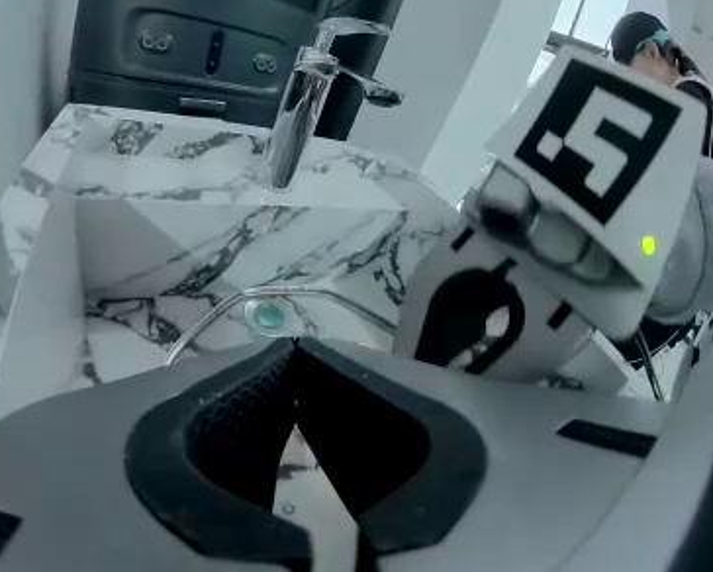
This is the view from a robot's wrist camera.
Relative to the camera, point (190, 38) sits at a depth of 364 mm.
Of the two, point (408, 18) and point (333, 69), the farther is point (408, 18).
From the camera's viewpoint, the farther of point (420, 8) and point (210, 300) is point (420, 8).
